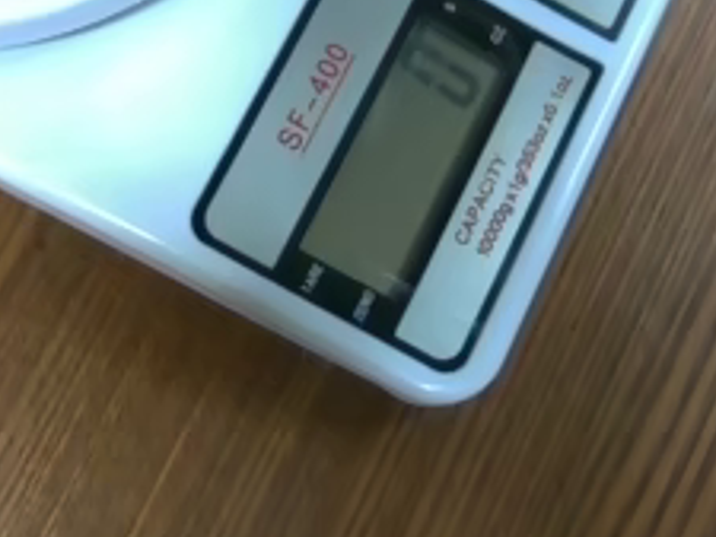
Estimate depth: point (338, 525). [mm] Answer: 196 millimetres
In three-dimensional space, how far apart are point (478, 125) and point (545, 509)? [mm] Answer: 74 millimetres
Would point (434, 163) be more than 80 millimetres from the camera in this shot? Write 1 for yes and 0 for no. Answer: 1
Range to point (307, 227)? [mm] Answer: 185 millimetres
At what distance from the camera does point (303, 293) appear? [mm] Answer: 183 millimetres
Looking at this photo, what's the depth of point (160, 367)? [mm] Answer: 197 millimetres
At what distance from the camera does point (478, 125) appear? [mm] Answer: 197 millimetres
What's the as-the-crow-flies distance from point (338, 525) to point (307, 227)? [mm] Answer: 58 millimetres
